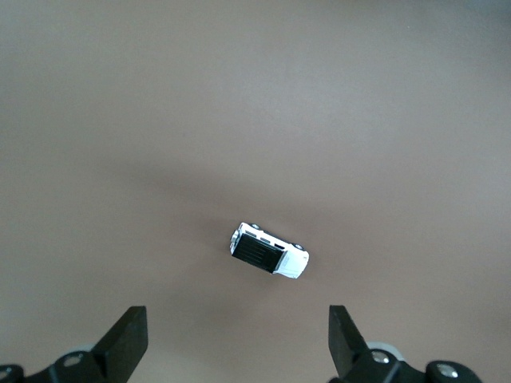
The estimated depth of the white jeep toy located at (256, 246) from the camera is 47.2 cm.
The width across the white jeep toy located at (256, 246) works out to 5.5 cm.
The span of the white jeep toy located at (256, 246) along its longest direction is 12.7 cm.
